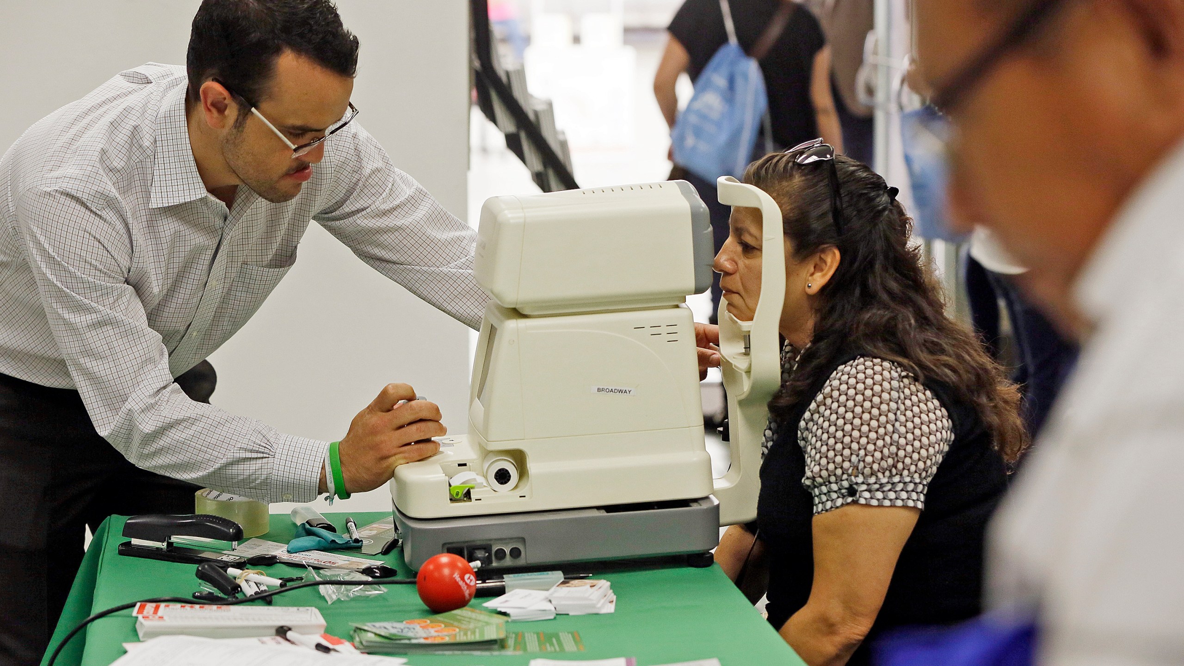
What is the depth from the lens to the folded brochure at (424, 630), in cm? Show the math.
Opposite edges: (353, 632), (505, 626)
Physical span across the line of sight ≈ 17.1 cm
Span in pixels = √((505 − 353)² + (632 − 626)²) = 152 px
Focal length ≈ 3370 px
Depth = focal length × physical span / span in pixels = 3370 × 17.1 / 152 = 379.1 cm
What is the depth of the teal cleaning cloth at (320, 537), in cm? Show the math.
Opposite edges: (287, 545), (362, 541)
Physical span across the line of sight ≈ 9.2 cm
Span in pixels = √((362 − 287)² + (545 − 541)²) = 75 px
Depth = focal length × physical span / span in pixels = 3370 × 9.2 / 75 = 413.4 cm
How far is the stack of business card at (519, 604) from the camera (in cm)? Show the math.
Opposite edges: (483, 604), (553, 605)
Physical span across the line of sight ≈ 8.0 cm
Span in pixels = √((553 − 483)² + (605 − 604)²) = 70 px
Depth = focal length × physical span / span in pixels = 3370 × 8.0 / 70 = 385.1 cm
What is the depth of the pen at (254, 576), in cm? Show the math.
Opposite edges: (228, 575), (283, 581)
Physical span across the line of sight ≈ 6.4 cm
Span in pixels = √((283 − 228)² + (581 − 575)²) = 55 px
Depth = focal length × physical span / span in pixels = 3370 × 6.4 / 55 = 392.1 cm
